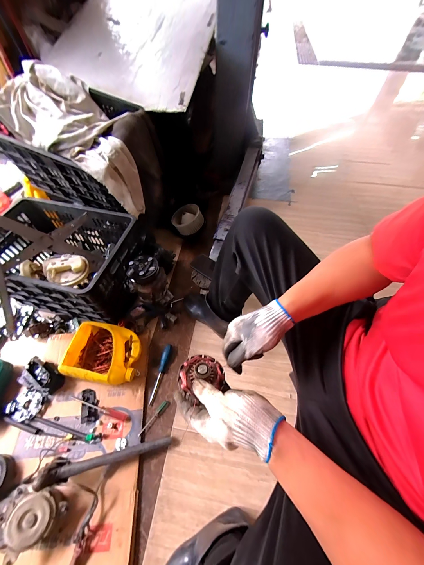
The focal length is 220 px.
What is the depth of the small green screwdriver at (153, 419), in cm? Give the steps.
Edges: (168, 400), (138, 437)
Real size parallel to the image plane ≈ 15.0 cm
Size in pixels = √((168 − 138)² + (437 − 400)²) = 48 px
Distance from the camera = focal length × real size / size in pixels = 220 × 15.0 / 48 = 68.8 cm
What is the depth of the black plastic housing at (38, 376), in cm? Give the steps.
Edges: (23, 368), (62, 386)
Real size parallel to the image plane ≈ 14.1 cm
Size in pixels = √((62 − 23)² + (386 − 368)²) = 43 px
Distance from the camera = focal length × real size / size in pixels = 220 × 14.1 / 43 = 72.1 cm
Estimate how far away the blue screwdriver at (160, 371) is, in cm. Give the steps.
Edges: (169, 344), (151, 406)
Real size parallel to the image plane ≈ 22.2 cm
Size in pixels = √((169 − 151)² + (406 − 344)²) = 65 px
Distance from the camera = focal length × real size / size in pixels = 220 × 22.2 / 65 = 75.1 cm
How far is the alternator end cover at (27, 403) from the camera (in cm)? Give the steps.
Edges: (5, 418), (37, 391)
Real size parallel to the image plane ≈ 13.4 cm
Size in pixels = √((37 − 5)² + (418 − 391)²) = 42 px
Distance from the camera = focal length × real size / size in pixels = 220 × 13.4 / 42 = 70.2 cm
